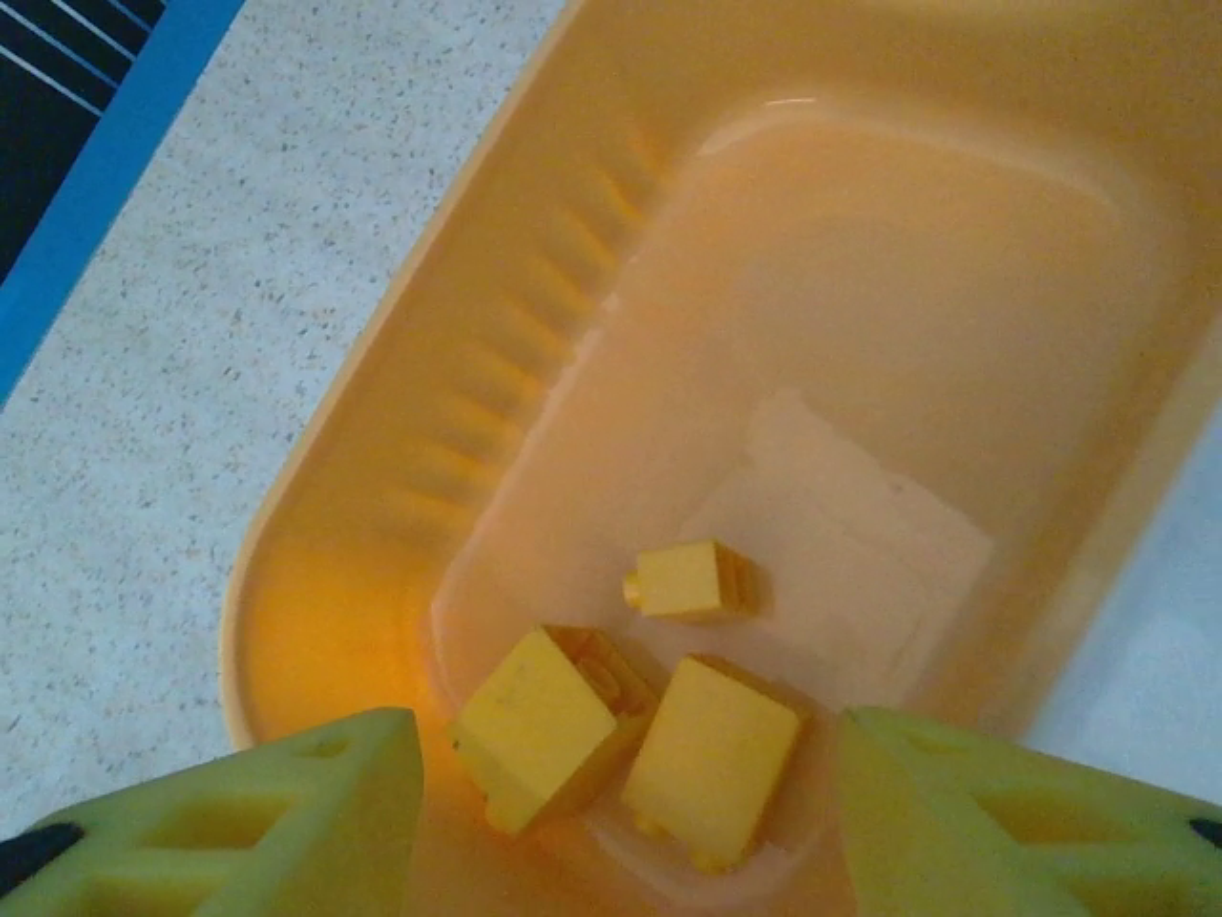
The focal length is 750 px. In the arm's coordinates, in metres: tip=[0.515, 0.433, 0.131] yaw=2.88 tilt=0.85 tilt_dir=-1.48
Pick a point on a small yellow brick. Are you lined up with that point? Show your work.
Small yellow brick: pixel (701, 581)
Going straight down, the gripper lands at: (766, 730)
Error right in the picture ≈ -0.010 m
Error up in the picture ≈ 0.032 m
Picture right, in the arm's axes = (cos(yaw), sin(yaw)) = (cos(2.88), sin(2.88)) = (-0.966, 0.259)
Picture up, in the arm's axes = (-sin(yaw), cos(yaw)) = (-0.259, -0.966)
Move = error right · picture right + error up · picture up = -0.010 · (-0.966, 0.259) + 0.032 · (-0.259, -0.966) = (0.001, -0.034) m
Target = tip + move = (0.515, 0.433) + (0.001, -0.034) = (0.516, 0.399) m
Distance to move = √(0.001² + (-0.034)²) = 0.034 m
Lined up (within 0.02 m)? 0.034 ≥ 0.02, so no
